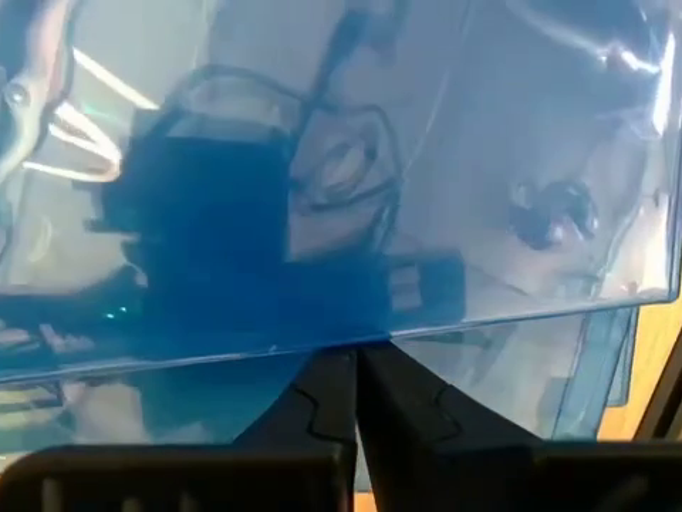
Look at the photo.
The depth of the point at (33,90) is 3.9 inches.
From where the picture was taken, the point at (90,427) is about 4.4 inches away.
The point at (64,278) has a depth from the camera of 4.1 inches.
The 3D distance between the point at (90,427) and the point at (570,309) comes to 5.6 inches.
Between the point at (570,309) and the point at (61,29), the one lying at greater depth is the point at (570,309).
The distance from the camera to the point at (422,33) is 4.7 inches.
